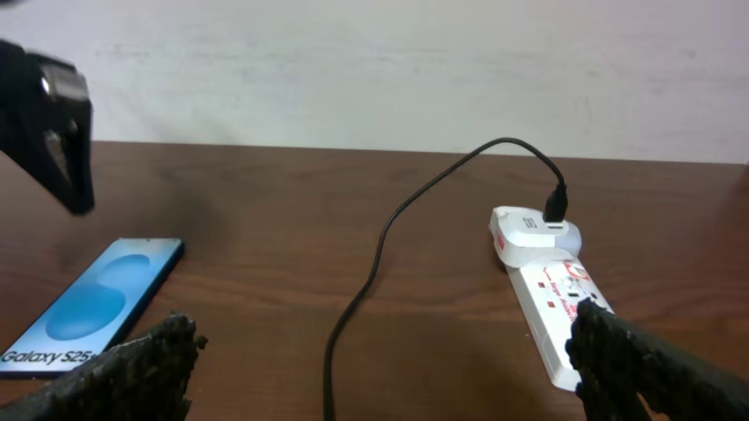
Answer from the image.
My fingers vs the phone: how far apart, left to right?
A. right 8.9 inches B. left 8.9 inches

B

How far does the TCP still need to travel forward to reach the level of the phone?
A. 3.7 inches B. 6.5 inches

B

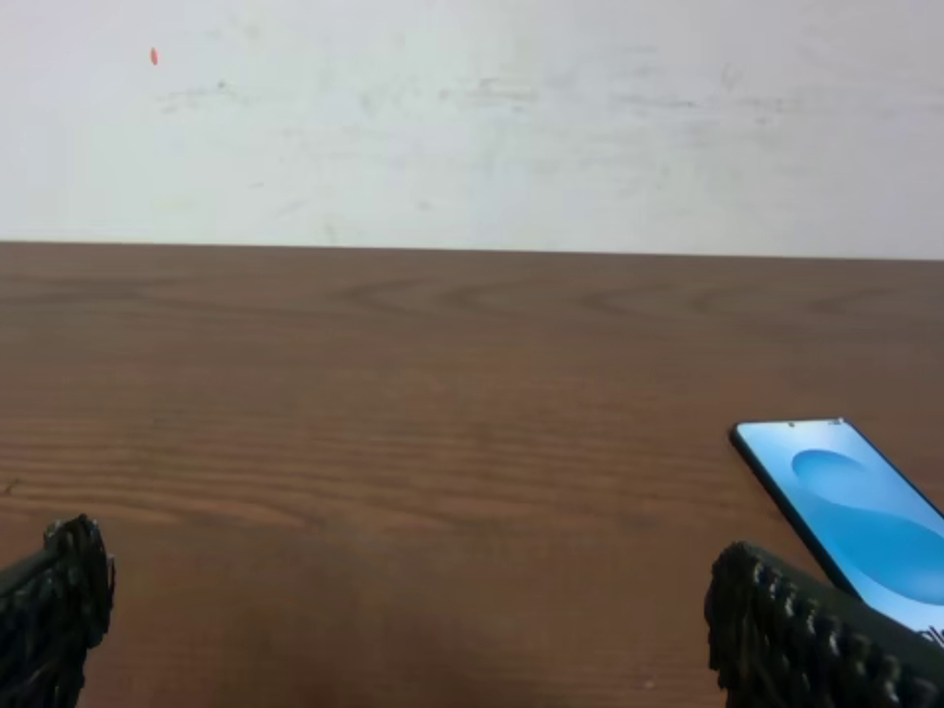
My fingers vs the phone: how far apart, left to right?
A. right 9.0 inches B. left 9.0 inches

A

How far does the TCP still need to travel forward to reach the level of the phone?
A. 3.5 inches B. 6.3 inches C. 11.0 inches D. 19.5 inches

B

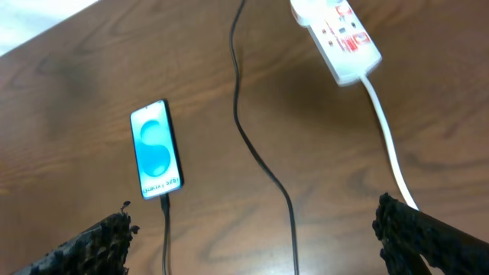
My fingers vs the phone: how far apart, left to right?
A. right 5.9 inches B. left 5.9 inches

B

How far does the TCP still need to travel forward to reach the level of the phone?
A. 12.0 inches B. 20.7 inches C. 7.0 inches

A

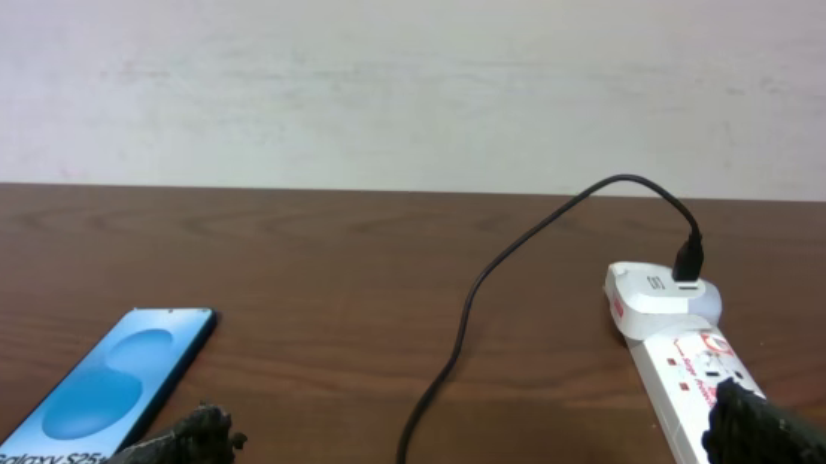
My fingers vs the phone: how far apart, left to right?
A. left 8.7 inches B. right 8.7 inches

A

How far does the TCP still need to travel forward to reach the level of the phone?
A. 10.0 inches B. 16.5 inches C. 6.1 inches

C

